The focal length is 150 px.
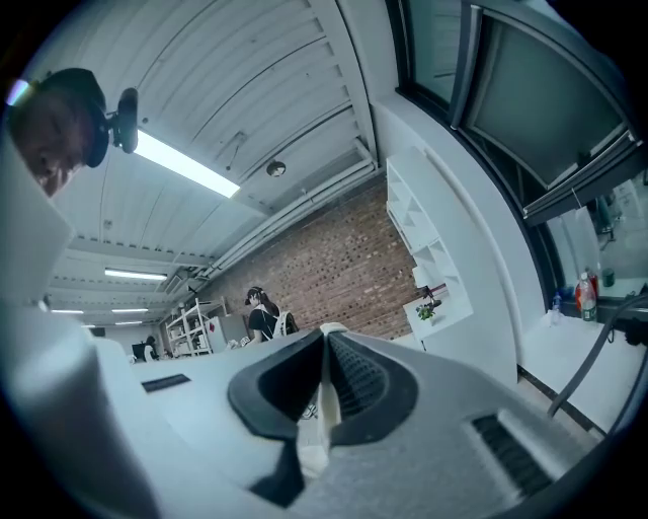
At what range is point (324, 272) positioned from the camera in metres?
2.230

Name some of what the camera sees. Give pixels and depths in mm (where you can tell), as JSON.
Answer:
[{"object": "brick wall", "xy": [344, 274], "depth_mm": 2115}, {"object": "ceiling light strip", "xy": [188, 163]}]

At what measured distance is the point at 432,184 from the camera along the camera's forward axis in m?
0.826

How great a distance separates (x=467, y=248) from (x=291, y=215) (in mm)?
2090

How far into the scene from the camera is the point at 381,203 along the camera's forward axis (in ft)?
6.705

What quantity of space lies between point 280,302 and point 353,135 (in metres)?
2.749

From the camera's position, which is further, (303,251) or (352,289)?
(303,251)

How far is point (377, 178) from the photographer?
210.9 centimetres

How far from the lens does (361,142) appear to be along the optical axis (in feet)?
5.970

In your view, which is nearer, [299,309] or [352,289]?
[352,289]

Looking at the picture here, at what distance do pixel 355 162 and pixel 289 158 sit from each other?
1.043 metres

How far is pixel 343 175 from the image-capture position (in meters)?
1.852

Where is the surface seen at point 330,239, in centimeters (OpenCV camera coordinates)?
(8.2, -21.4, 225.8)

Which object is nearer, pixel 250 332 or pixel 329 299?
pixel 329 299

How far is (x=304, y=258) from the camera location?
7.819 feet

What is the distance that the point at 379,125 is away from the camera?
1348 mm

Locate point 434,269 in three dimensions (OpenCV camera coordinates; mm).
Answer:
(1280, 175, 1556)

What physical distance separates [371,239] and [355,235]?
0.222 m
